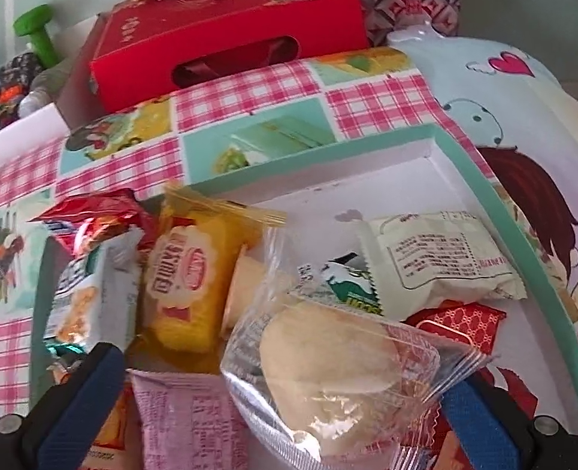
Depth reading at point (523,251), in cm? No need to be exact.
18 cm
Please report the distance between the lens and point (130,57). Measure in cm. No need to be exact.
36 cm
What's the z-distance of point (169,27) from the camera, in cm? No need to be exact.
37 cm
